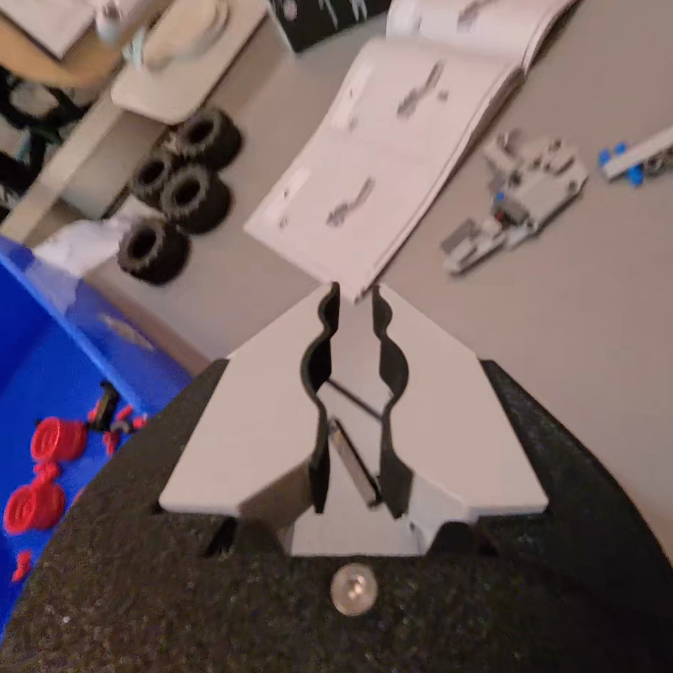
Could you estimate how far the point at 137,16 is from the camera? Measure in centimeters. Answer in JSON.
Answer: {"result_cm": 29.1}
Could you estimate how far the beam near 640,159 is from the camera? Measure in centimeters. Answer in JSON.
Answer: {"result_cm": 19.5}
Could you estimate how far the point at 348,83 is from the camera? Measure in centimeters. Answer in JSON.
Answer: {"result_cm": 29.8}
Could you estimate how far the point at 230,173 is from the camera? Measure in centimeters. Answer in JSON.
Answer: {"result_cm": 34.0}
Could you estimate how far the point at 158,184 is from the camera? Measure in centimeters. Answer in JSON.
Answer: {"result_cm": 33.3}
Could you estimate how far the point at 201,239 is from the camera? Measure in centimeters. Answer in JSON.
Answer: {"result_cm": 33.0}
